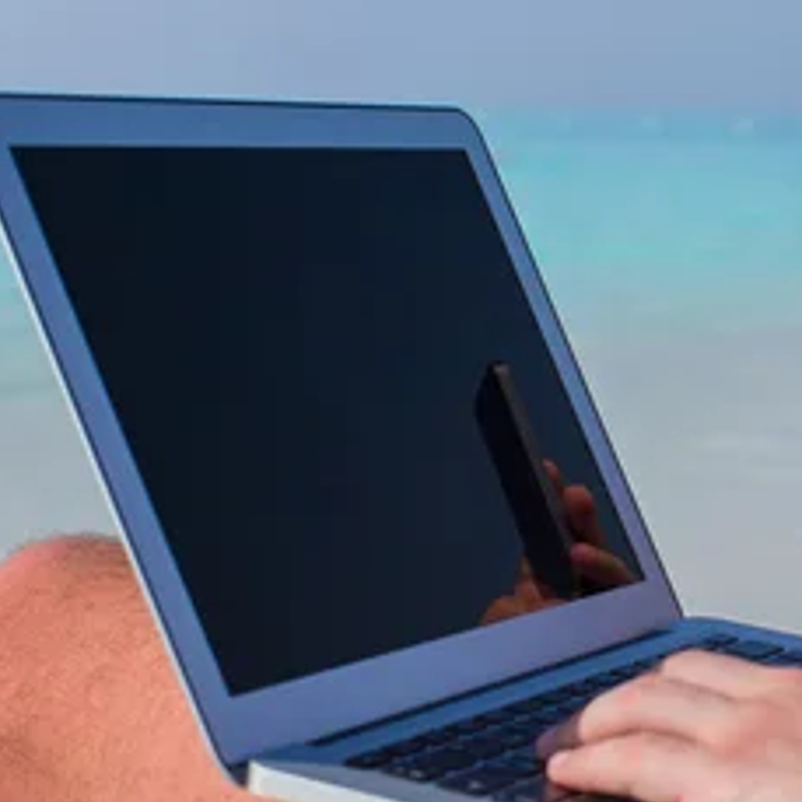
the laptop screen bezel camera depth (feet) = 3.8
